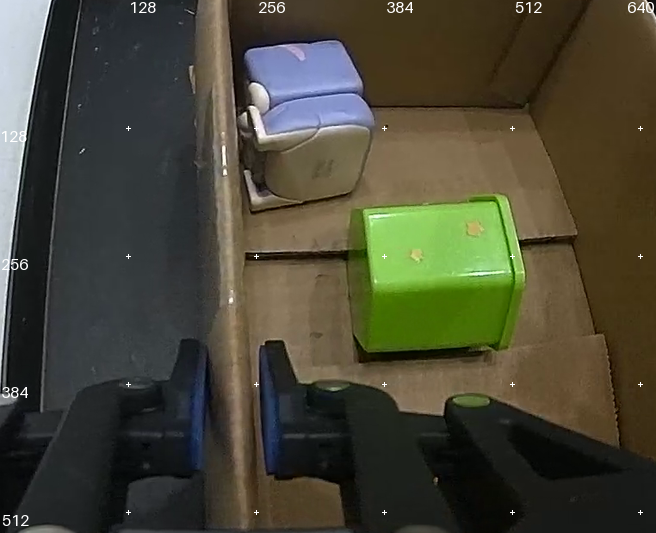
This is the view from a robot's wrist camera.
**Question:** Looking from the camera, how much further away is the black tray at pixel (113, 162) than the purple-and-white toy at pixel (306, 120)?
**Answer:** 38 mm.

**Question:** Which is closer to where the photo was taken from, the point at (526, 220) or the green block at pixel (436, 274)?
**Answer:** The green block at pixel (436, 274).

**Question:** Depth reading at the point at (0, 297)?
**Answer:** 213 mm.

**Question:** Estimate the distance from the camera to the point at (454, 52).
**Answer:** 243 mm.

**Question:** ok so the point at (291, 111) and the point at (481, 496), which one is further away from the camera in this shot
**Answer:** The point at (291, 111).

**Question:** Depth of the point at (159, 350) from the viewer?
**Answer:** 215 mm.

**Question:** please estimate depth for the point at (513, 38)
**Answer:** 240 mm.

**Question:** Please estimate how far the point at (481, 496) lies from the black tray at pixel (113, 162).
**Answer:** 207 mm.

